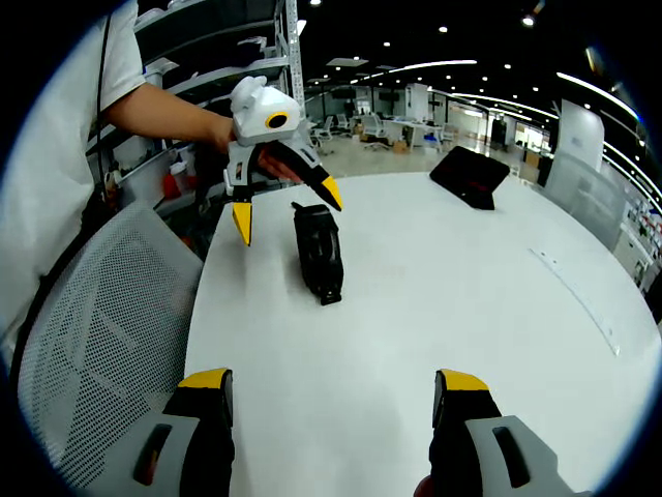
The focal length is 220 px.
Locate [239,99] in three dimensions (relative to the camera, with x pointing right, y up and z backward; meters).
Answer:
(-0.108, 0.187, -0.182)

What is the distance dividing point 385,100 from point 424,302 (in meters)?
6.192

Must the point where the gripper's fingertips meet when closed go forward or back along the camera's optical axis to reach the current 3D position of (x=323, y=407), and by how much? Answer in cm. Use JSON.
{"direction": "forward", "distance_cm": 3.3}

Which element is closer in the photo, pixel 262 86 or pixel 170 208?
pixel 262 86

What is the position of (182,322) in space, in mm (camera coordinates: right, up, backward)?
(-219, -86, -255)

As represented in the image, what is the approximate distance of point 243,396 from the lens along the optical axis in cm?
16.6

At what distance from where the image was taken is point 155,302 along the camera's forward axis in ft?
0.722

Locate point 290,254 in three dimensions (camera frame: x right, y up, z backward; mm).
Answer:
(-68, 14, -339)

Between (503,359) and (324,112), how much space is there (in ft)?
19.707

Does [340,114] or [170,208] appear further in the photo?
[340,114]

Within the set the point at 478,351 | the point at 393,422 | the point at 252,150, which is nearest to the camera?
the point at 393,422

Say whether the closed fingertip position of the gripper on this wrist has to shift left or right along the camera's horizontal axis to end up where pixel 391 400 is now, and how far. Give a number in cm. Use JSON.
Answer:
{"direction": "right", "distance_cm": 4.6}

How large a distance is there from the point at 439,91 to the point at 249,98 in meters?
6.122

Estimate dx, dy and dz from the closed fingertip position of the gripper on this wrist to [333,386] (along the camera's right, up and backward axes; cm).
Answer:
(-0.4, -4.9, -4.9)

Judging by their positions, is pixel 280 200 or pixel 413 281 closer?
pixel 413 281

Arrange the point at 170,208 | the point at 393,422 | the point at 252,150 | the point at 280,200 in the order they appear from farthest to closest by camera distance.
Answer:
the point at 170,208, the point at 280,200, the point at 252,150, the point at 393,422

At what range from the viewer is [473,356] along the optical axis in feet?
0.567

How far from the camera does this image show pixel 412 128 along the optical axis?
3693 millimetres

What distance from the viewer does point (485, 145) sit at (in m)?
3.809

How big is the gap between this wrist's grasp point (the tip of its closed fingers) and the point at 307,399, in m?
0.074

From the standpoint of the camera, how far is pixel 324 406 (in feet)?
0.522

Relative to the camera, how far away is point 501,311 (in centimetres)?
20.8

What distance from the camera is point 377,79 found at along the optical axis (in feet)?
13.522

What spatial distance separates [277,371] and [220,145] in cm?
29.4

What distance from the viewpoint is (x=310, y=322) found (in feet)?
0.774

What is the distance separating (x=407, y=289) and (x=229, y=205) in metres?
0.507

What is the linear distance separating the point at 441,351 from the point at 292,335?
0.155 meters
